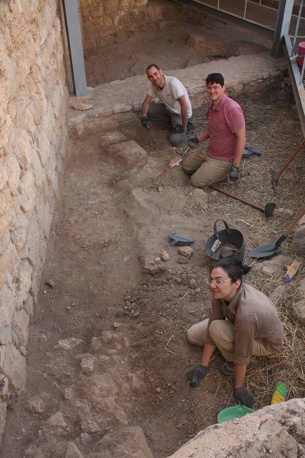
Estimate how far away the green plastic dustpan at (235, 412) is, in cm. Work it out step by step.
Edges: (218, 422), (252, 409)
Real size ≈ 26.2 cm
Apparent size = √((252 - 218)² + (422 - 409)²) = 36 px
Focal length ≈ 350 px
Distance = focal length × real size / apparent size = 350 × 26.2 / 36 = 254.7 cm
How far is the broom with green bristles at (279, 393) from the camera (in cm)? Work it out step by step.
Edges: (281, 381), (277, 403)
Real size ≈ 16.5 cm
Apparent size = √((281 - 277)² + (403 - 381)²) = 22 px
Distance = focal length × real size / apparent size = 350 × 16.5 / 22 = 262.5 cm
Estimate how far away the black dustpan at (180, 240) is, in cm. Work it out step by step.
Edges: (170, 237), (194, 238)
Real size ≈ 27.8 cm
Apparent size = √((194 - 170)² + (238 - 237)²) = 24 px
Distance = focal length × real size / apparent size = 350 × 27.8 / 24 = 405.4 cm
